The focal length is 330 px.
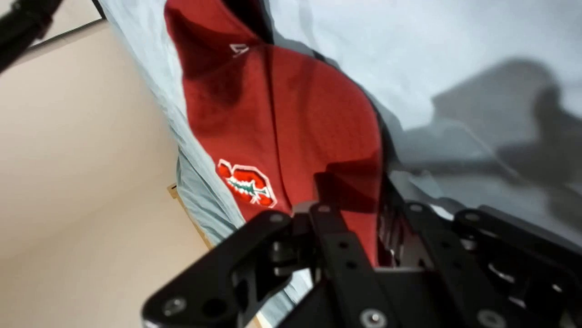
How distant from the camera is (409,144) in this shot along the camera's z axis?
15.3cm

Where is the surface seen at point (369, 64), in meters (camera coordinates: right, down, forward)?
(0.034, -0.044, 0.145)

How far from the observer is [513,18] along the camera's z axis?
0.088 meters

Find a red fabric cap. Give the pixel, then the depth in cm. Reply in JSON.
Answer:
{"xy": [300, 131], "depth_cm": 17.6}

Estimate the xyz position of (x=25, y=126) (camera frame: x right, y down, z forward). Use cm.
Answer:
(-113.5, -16.1, 142.0)

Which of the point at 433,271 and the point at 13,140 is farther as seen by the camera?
the point at 13,140

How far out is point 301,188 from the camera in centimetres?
19.1

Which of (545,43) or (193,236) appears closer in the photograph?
(545,43)

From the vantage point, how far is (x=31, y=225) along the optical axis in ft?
5.796

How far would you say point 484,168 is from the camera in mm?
124

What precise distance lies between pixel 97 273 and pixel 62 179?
51.9cm

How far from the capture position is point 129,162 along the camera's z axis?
6.080 ft

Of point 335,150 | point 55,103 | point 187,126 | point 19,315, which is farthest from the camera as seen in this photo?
point 19,315

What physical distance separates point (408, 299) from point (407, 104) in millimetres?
82

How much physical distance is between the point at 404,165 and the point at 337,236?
7.7 cm

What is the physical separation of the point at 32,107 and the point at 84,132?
0.239m

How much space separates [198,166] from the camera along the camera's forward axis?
4.628ft

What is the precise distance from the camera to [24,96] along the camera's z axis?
133.8cm
